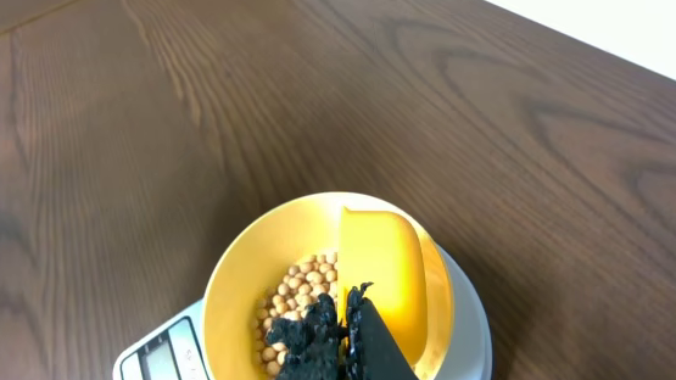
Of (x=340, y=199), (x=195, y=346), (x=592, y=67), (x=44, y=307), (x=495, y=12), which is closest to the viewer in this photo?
(x=340, y=199)

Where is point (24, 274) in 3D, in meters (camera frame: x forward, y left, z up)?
(0.334, 0.272, -0.074)

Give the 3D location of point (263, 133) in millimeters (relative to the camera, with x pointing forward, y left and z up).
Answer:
(388, 73, 56)

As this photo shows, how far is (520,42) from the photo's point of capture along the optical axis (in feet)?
1.314

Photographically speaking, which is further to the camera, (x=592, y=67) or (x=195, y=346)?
(x=592, y=67)

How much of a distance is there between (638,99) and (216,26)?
1.618 feet

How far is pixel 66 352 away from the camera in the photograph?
28.2 cm

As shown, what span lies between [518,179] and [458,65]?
0.494 ft

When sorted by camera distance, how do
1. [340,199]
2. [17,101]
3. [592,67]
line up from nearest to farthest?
[340,199]
[592,67]
[17,101]

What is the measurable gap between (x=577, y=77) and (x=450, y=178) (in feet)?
0.530

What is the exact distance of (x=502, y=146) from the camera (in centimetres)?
32.3

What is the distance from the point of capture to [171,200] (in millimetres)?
355

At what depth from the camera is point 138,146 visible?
0.412 meters

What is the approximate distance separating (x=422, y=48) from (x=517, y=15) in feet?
0.362

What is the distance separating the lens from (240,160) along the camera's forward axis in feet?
1.217

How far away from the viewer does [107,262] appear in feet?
1.068

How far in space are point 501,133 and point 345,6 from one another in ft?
0.947

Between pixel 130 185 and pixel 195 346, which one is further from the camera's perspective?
pixel 130 185

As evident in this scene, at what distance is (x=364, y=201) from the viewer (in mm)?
212

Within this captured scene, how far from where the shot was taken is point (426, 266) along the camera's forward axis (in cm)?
18.3

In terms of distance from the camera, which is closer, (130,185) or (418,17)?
(130,185)

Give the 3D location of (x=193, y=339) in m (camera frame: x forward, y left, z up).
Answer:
(0.248, 0.092, -0.095)

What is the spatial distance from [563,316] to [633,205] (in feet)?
0.329
